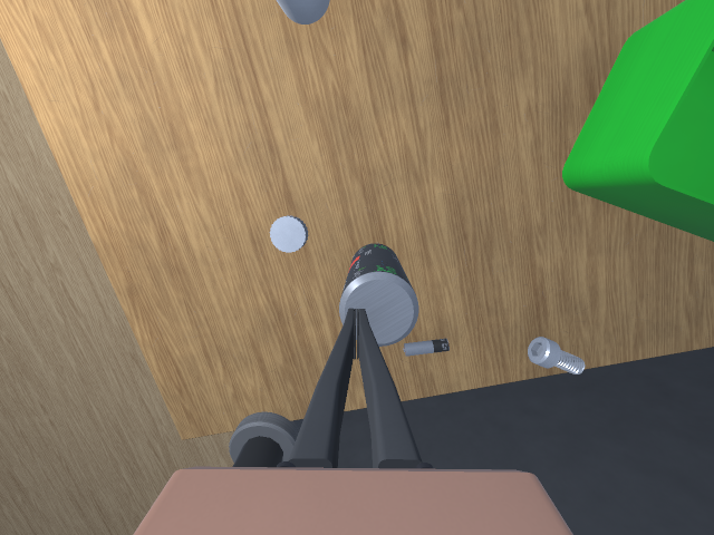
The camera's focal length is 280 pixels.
In the real scene, the battery near <426, 347> and the bolt near <553, 357> are separated by 131 millimetres, point to point.
The range from the camera to the bolt near <553, 357> is 296 millimetres.
Of the cap near <289, 233> and the can near <380, 293>, the camera is farther from the cap.
Of the battery near <426, 347> and the point at <442, 412>, the more remote from the camera is the point at <442, 412>.
Relative to the camera, the point at <636, 483> sits at a depth of 493 millimetres.
The scene depth at the point at <519, 69> is 263 millimetres.
